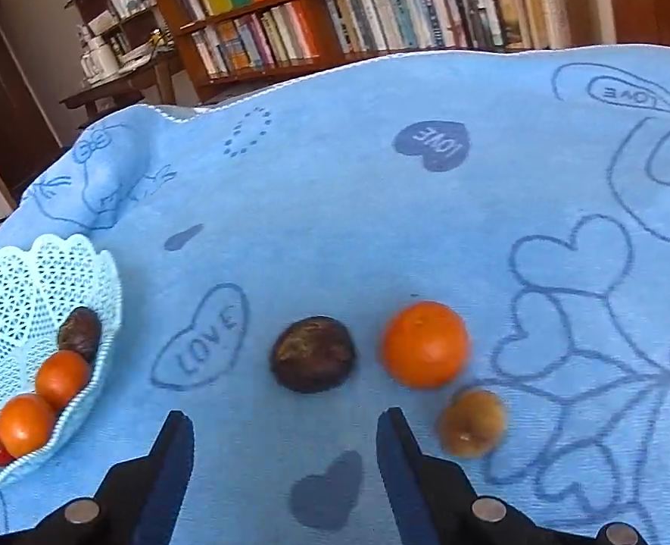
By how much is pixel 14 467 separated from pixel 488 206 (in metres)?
0.305

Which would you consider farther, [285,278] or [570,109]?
[570,109]

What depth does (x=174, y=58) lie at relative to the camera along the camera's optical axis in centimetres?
185.5

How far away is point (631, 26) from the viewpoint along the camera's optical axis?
2.998 feet

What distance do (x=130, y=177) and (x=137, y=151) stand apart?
0.121 ft

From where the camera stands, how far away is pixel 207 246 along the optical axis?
337 millimetres

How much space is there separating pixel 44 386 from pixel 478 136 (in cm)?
35.9

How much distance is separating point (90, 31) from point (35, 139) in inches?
120.56

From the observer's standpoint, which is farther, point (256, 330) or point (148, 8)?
point (148, 8)

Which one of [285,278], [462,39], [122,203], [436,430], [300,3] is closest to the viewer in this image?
[436,430]

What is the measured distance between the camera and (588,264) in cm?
22.5

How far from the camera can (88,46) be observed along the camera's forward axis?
7.127ft

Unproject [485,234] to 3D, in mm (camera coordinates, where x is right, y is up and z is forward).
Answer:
(89, 23, 266)

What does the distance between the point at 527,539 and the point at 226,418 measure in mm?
183

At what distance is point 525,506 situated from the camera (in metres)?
0.151

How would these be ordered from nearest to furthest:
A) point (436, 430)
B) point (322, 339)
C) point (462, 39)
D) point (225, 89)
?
1. point (436, 430)
2. point (322, 339)
3. point (462, 39)
4. point (225, 89)

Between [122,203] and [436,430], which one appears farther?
[122,203]

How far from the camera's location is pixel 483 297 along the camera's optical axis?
0.768 feet

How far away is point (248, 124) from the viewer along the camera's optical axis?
0.481 m

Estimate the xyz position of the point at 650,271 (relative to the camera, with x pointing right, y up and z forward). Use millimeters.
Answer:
(171, 3, 210)

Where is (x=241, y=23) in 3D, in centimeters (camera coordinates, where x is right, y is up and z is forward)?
(-33.7, 97.0, 159.7)

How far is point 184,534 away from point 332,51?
1491mm

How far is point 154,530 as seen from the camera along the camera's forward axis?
0.239 feet
